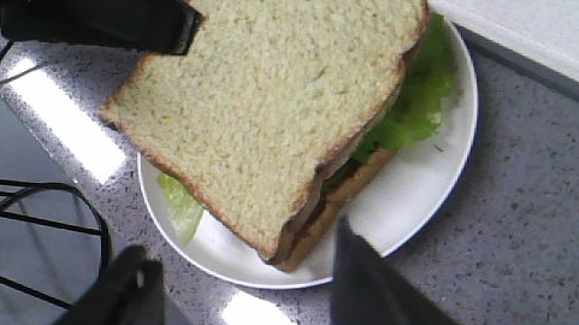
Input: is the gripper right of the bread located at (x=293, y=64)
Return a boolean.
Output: false
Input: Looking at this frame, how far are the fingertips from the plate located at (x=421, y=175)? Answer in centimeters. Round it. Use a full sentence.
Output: Measured at the fingertips, my distance to the plate located at (x=421, y=175) is 18 centimeters.
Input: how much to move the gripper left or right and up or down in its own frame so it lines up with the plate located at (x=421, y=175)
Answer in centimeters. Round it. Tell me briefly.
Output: Move 8 centimeters to the right and 5 centimeters down.
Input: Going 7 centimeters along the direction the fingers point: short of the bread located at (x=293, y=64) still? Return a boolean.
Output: true
